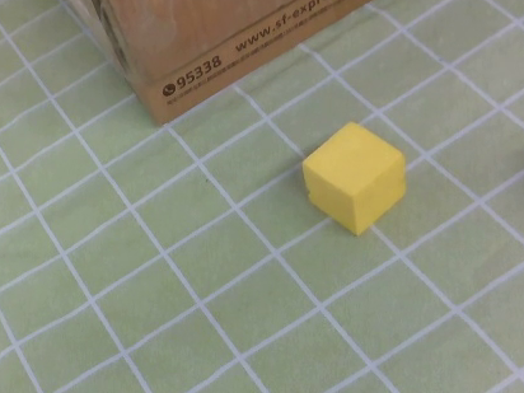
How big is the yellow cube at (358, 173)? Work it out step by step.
True span ≈ 4.8 cm
Opposite edges: (320, 208), (390, 145)
Span in pixels = √((390 − 320)² + (208 − 145)²) = 94 px
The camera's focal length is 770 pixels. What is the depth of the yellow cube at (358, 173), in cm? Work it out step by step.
Depth = focal length × true span / span in pixels = 770 × 4.8 / 94 = 39.3 cm
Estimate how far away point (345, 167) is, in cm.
38.6
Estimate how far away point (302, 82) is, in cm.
47.0
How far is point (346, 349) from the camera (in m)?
0.376
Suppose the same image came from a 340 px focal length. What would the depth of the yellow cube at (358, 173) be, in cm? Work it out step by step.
Depth = focal length × true span / span in pixels = 340 × 4.8 / 94 = 17.4 cm
